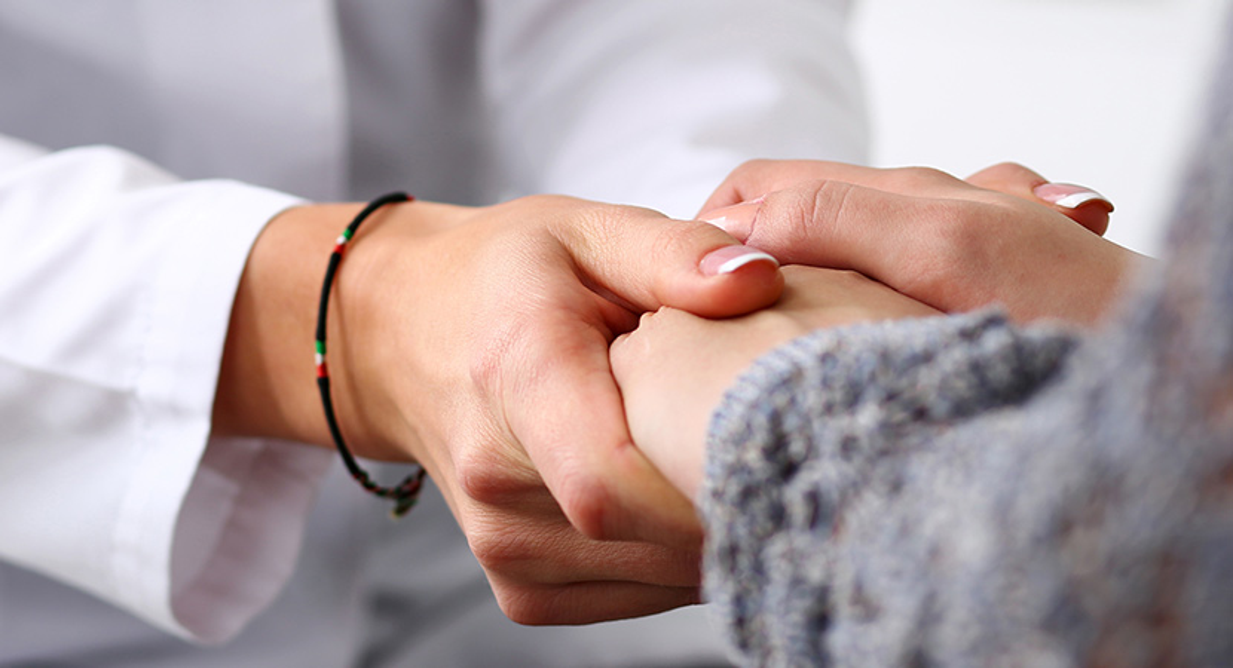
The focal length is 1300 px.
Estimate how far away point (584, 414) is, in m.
0.212
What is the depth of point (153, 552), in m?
0.302
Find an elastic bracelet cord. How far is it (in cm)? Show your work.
Location: (357, 472)
Opposite edges: (348, 226), (395, 517)
Size in the image = sqrt((395 - 348)**2 + (517 - 226)**2) = 295 px
Physical size ~ 7.0 cm
Depth = focal length * physical size / size in the image = 1300 * 7.0 / 295 = 30.8 cm
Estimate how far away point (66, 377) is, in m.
0.303
